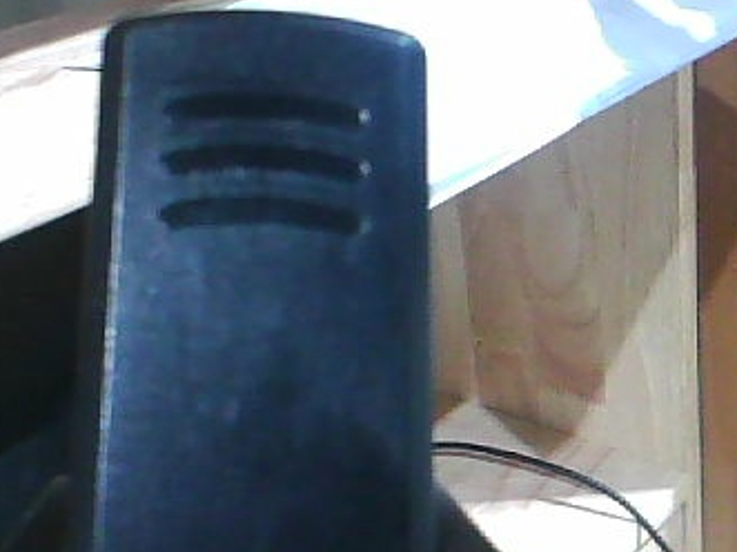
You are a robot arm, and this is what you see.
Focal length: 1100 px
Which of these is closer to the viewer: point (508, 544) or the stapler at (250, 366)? The stapler at (250, 366).
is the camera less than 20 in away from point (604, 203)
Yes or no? No.
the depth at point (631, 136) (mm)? 673 mm.
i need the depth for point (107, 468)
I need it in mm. 92 mm.
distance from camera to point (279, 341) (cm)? 9.6 cm.
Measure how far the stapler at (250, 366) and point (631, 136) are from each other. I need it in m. 0.608 m.
